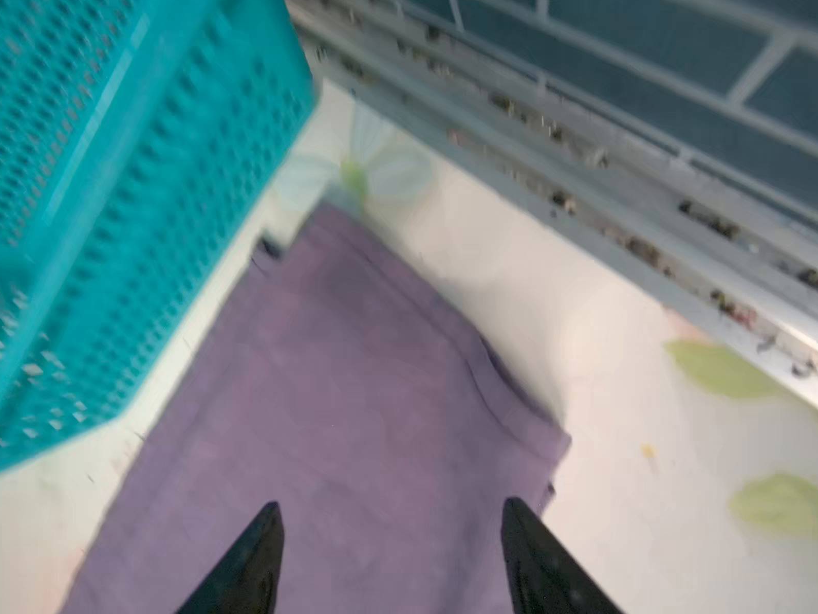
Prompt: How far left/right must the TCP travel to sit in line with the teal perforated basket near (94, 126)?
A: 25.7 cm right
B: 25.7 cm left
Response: B

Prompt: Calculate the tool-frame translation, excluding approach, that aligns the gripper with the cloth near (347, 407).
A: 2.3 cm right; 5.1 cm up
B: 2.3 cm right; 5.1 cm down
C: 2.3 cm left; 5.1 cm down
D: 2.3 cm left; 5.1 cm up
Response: C

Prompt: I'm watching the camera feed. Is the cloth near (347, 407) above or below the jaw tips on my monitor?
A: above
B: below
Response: A

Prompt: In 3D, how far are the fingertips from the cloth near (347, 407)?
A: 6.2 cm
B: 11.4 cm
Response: B

